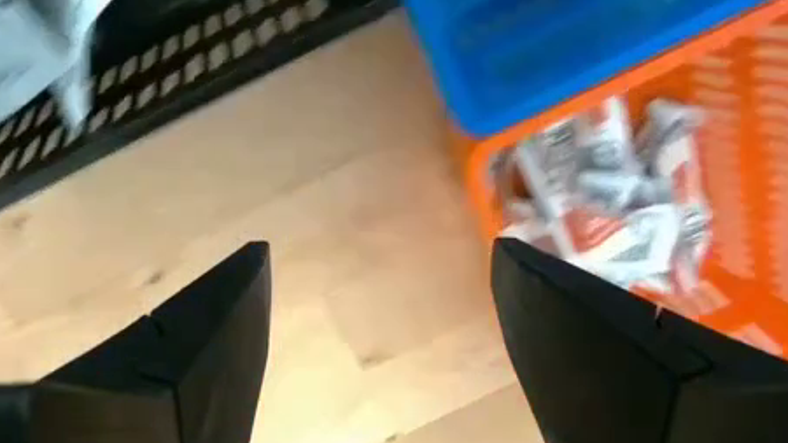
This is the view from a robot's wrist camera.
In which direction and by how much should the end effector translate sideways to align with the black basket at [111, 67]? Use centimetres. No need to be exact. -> Close to 7 centimetres left.
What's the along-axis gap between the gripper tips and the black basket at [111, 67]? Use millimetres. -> 68 millimetres from the fingertips.
